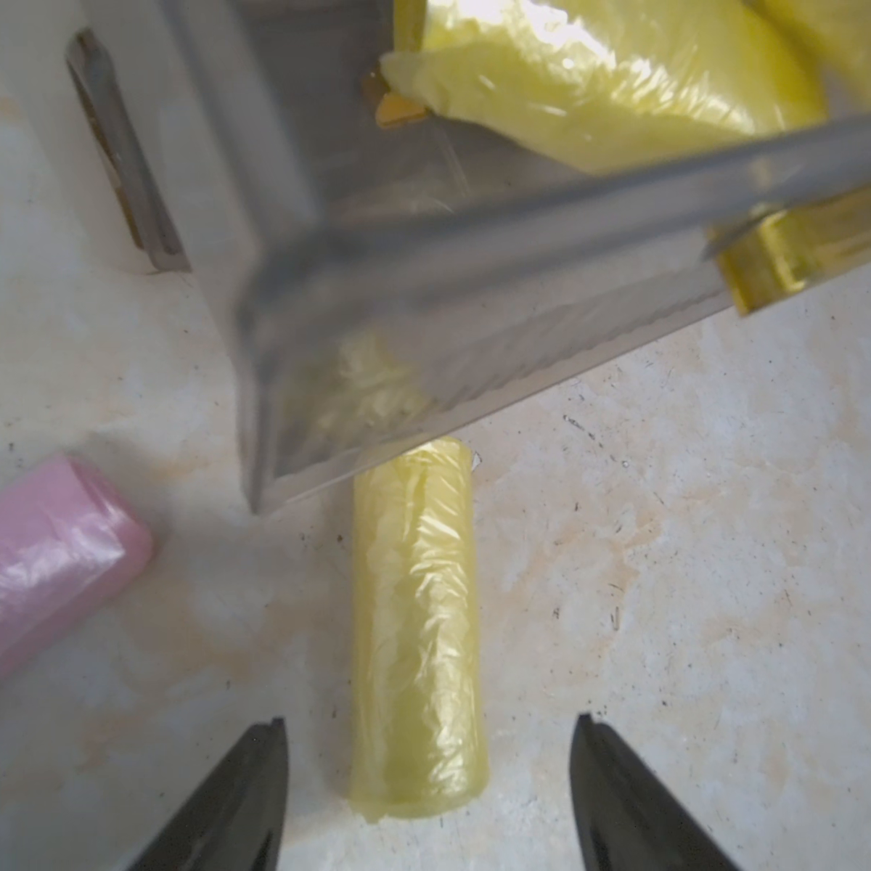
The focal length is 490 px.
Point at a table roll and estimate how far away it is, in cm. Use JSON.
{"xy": [421, 769], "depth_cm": 13.0}
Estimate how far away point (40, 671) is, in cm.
13.1
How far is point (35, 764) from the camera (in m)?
0.126
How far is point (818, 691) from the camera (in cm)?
20.9
